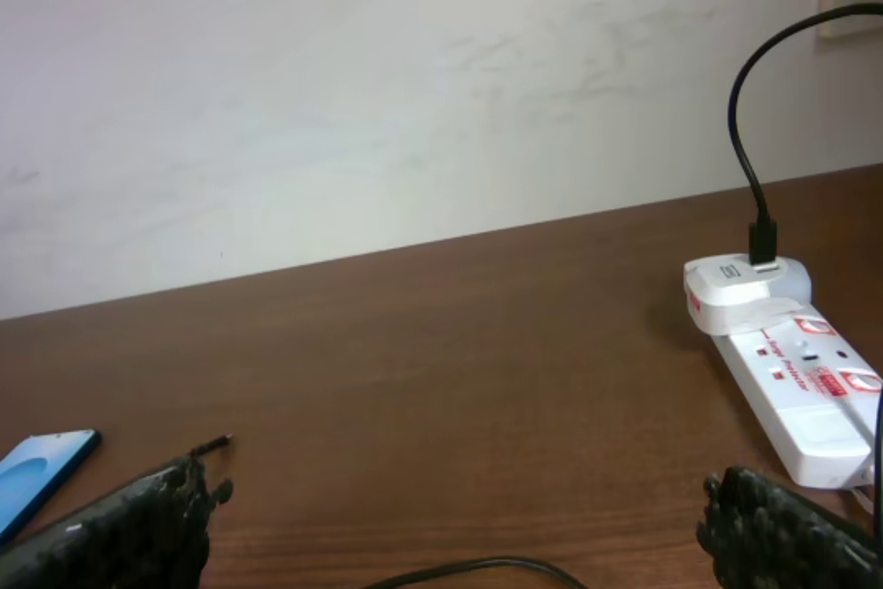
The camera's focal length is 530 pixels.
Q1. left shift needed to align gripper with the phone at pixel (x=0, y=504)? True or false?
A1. True

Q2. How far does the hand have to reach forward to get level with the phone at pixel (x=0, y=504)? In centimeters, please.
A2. 20.2

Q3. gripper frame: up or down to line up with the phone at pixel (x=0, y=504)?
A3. down

